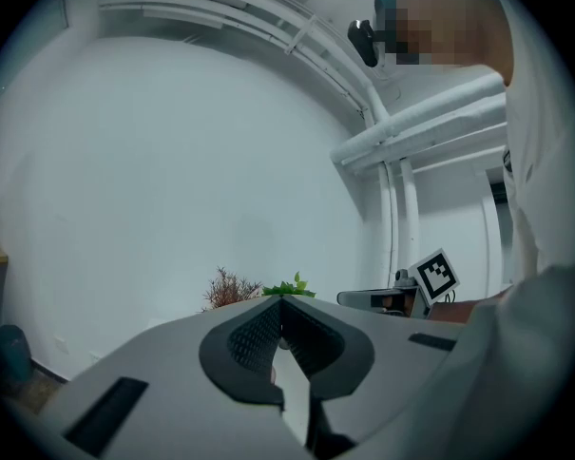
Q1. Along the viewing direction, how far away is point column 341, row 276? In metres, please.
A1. That's 1.104 m.

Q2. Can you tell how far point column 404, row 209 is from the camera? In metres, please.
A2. It's about 1.002 m away.

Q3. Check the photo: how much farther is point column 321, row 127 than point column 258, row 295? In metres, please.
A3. That's about 0.573 m.

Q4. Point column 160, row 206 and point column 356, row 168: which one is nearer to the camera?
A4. Point column 160, row 206 is closer.

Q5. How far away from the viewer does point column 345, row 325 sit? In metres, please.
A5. Approximately 0.065 m.

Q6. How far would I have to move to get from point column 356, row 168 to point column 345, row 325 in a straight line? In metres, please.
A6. I'd say 1.430 m.

